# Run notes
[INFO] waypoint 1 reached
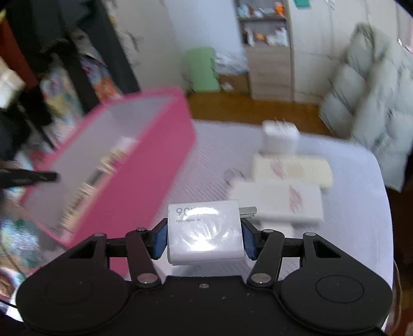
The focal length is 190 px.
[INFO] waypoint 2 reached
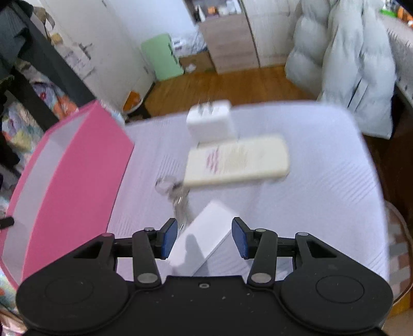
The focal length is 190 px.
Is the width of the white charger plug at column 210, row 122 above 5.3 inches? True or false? False
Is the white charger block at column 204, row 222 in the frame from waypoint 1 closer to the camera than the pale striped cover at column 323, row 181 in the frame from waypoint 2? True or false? True
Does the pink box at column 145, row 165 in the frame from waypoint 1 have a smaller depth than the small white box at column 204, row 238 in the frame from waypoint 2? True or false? False
